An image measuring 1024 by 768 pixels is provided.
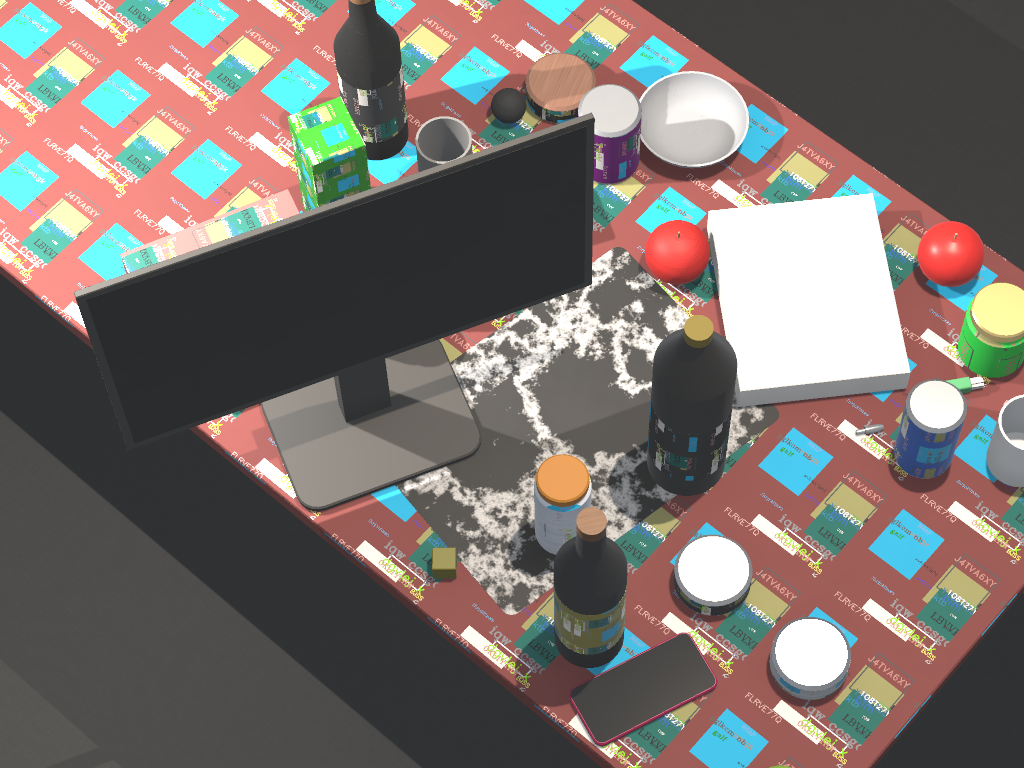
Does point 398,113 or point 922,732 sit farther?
point 922,732

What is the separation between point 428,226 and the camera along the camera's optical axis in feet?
8.459

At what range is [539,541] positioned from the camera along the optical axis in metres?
2.820

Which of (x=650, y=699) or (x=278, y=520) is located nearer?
(x=650, y=699)

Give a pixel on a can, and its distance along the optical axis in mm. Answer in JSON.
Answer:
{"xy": [930, 428], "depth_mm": 2755}

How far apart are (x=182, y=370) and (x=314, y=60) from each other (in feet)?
2.101

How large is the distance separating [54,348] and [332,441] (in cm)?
103.9

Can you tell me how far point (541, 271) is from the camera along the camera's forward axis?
9.018 ft

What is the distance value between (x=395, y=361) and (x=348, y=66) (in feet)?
1.117

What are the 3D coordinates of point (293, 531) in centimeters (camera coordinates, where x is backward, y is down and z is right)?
(-365.4, 21.1, -31.3)

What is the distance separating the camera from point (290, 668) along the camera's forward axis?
11.673ft

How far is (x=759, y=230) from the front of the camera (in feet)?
9.734

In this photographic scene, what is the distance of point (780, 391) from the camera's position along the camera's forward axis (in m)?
2.883

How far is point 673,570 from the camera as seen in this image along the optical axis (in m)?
2.816

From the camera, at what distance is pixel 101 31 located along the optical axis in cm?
316.4

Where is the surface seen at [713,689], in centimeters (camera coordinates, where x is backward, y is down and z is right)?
(-274.8, 32.9, 21.7)

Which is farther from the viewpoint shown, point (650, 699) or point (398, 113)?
point (398, 113)

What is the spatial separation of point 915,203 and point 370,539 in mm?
768
